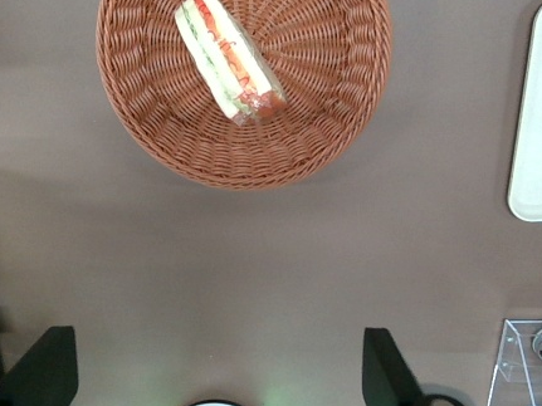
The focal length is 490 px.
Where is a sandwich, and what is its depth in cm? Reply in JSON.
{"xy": [230, 54], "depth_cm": 44.5}
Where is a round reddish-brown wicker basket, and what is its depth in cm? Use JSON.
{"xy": [320, 111], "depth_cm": 54.5}
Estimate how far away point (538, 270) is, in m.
0.630
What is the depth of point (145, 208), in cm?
60.5
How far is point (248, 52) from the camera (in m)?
0.442
